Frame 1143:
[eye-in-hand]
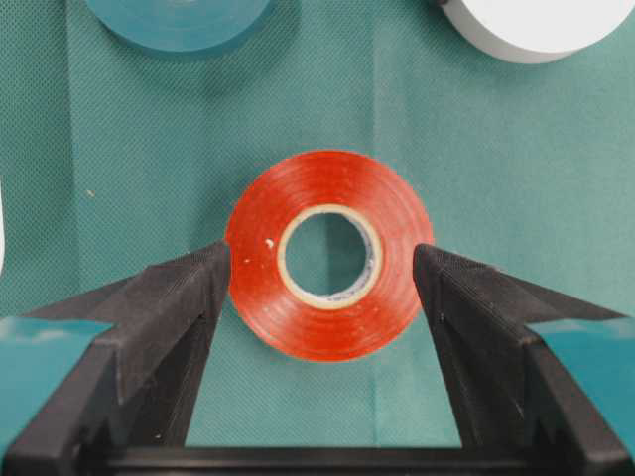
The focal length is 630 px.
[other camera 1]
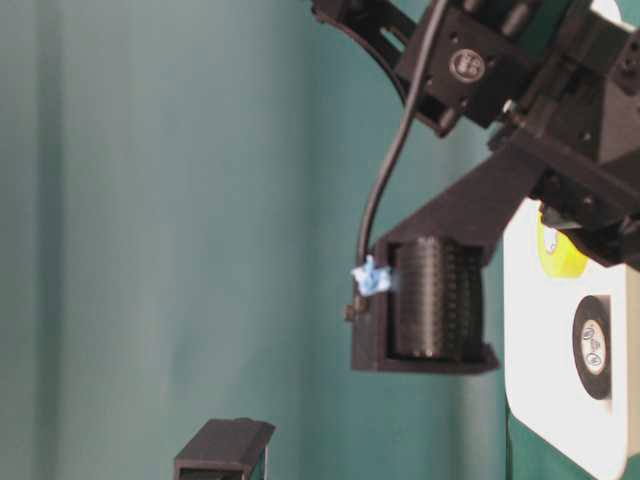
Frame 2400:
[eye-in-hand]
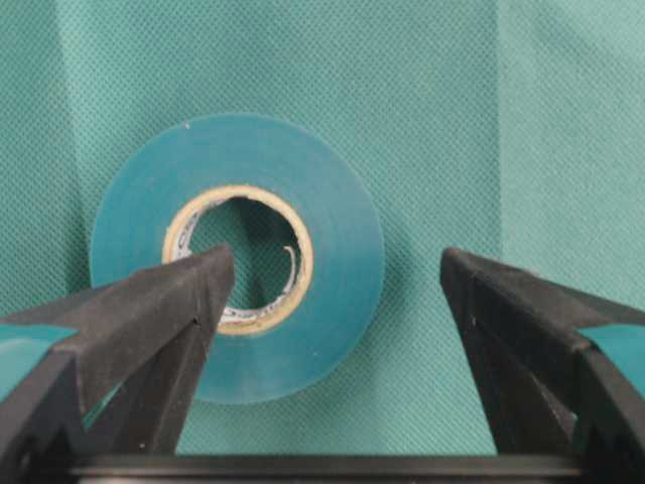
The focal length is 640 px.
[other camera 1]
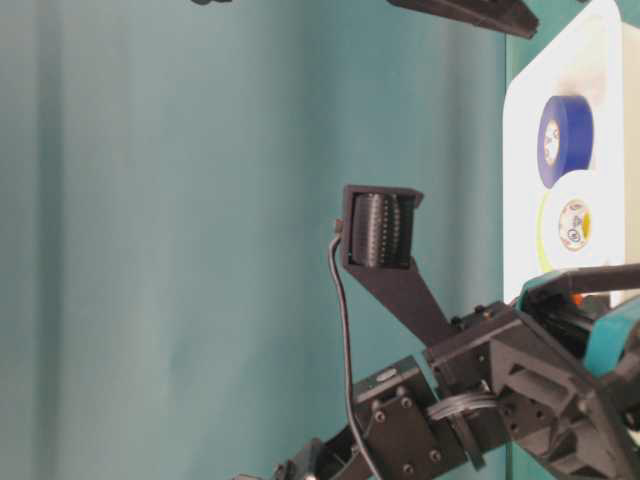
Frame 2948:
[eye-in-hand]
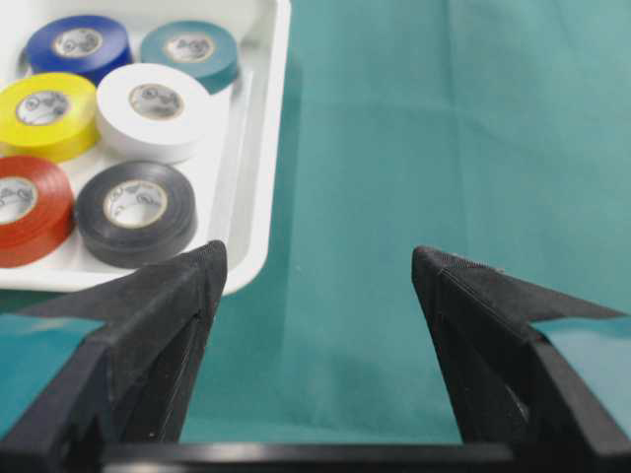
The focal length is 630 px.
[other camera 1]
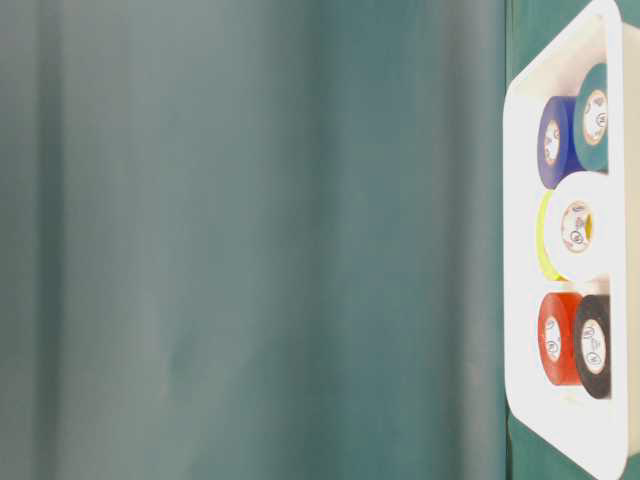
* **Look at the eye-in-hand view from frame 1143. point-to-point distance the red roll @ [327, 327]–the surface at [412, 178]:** 2.6 inches
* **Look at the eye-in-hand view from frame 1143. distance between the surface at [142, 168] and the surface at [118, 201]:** 0.6 inches
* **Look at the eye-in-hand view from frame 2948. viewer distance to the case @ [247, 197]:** 14.5 inches
